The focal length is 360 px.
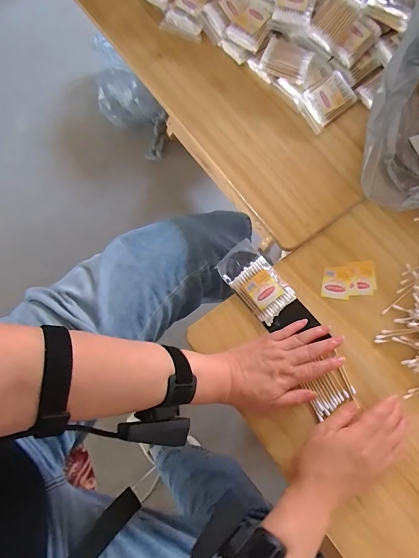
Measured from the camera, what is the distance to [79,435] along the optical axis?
0.523 m

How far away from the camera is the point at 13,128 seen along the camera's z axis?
1.345 m

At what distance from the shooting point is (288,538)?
0.338 meters

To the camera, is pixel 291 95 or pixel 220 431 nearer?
pixel 291 95

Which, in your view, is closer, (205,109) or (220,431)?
(205,109)

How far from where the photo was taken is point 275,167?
20.88 inches

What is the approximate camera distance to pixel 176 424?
1.287ft

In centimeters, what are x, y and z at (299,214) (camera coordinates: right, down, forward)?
(13.6, -9.2, 51.0)

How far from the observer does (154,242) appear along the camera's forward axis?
1.840 feet

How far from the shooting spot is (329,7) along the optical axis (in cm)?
53.1

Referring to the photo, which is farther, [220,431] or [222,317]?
[220,431]

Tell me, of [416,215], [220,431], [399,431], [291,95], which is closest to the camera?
[399,431]

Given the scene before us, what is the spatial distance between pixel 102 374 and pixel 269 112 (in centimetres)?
45.7

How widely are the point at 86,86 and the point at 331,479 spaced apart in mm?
1173

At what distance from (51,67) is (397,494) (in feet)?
4.814

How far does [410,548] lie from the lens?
1.262 feet

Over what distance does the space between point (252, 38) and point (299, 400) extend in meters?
0.531

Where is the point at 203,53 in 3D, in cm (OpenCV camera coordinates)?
(-0.1, -36.2, 59.5)

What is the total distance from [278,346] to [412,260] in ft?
0.752

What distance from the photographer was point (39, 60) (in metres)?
1.244

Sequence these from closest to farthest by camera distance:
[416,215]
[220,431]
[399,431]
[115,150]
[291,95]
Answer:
[399,431], [416,215], [291,95], [220,431], [115,150]

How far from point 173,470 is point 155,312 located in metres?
0.347

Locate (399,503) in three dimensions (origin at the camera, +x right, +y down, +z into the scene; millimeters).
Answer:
(229, 267, 395)
